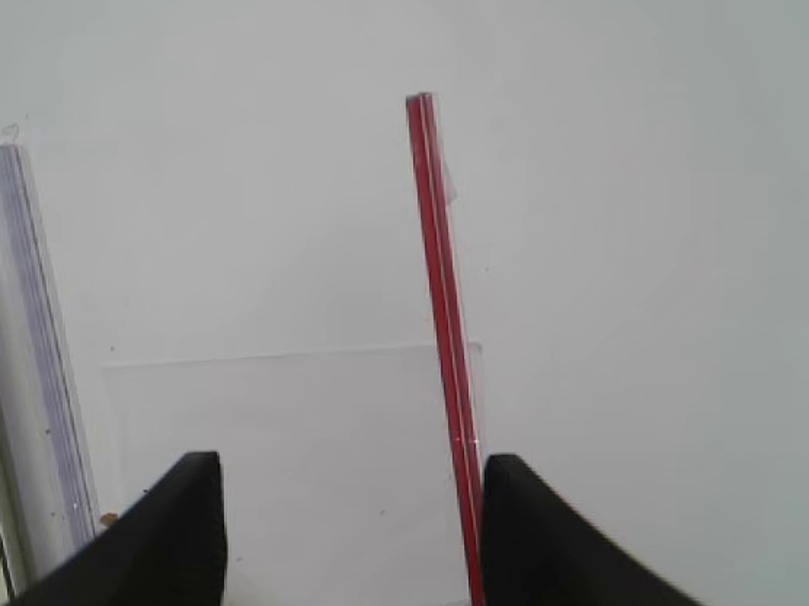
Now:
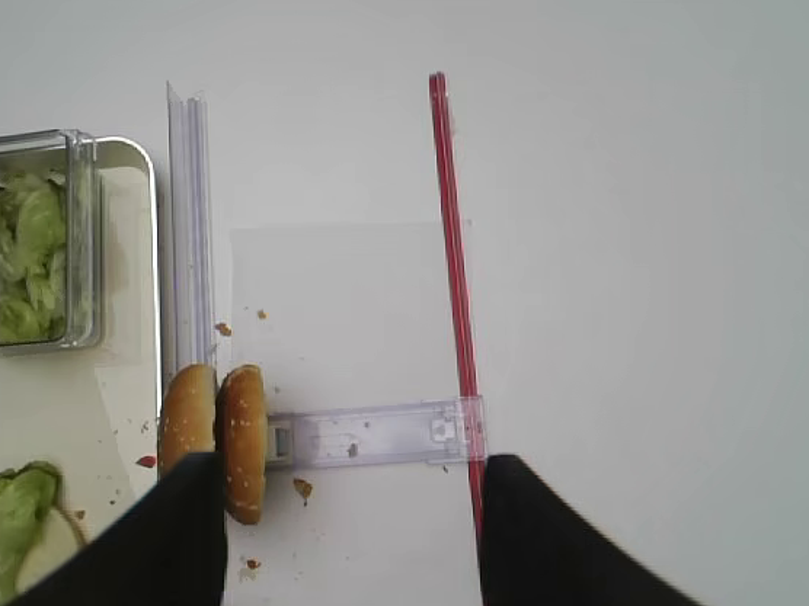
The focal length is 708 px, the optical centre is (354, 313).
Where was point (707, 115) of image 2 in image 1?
out of view
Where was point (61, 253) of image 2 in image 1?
out of view
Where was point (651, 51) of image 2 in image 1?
[776, 50]
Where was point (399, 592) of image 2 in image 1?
out of view
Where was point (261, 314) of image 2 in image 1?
hidden
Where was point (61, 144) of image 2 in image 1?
out of view
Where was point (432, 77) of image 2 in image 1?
[413, 102]
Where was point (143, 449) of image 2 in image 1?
out of view
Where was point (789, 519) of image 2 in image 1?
out of view
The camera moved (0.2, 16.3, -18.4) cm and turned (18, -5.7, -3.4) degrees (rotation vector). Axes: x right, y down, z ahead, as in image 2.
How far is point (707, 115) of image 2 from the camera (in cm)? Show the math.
In image 1: out of view, so can't triangulate
Depth by eye ≈ 44.5 cm
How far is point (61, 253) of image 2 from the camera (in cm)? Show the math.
In image 1: out of view, so can't triangulate
Depth by eye ≈ 44.3 cm
